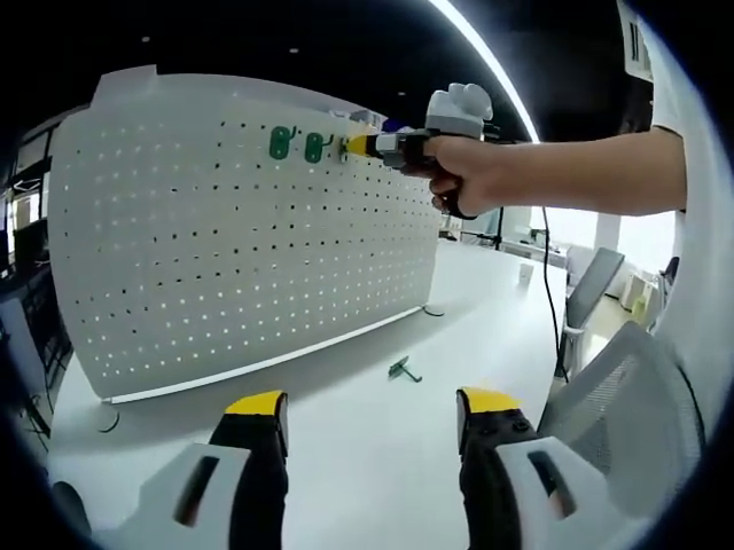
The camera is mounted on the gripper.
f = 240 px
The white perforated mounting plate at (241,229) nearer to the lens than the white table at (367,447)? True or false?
false

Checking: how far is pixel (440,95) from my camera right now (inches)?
8.3 inches

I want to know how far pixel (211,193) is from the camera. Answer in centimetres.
21.8 centimetres

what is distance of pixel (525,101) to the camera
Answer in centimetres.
221.5 centimetres

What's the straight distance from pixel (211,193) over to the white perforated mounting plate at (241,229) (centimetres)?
6.0 centimetres

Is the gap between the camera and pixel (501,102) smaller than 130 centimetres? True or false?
false

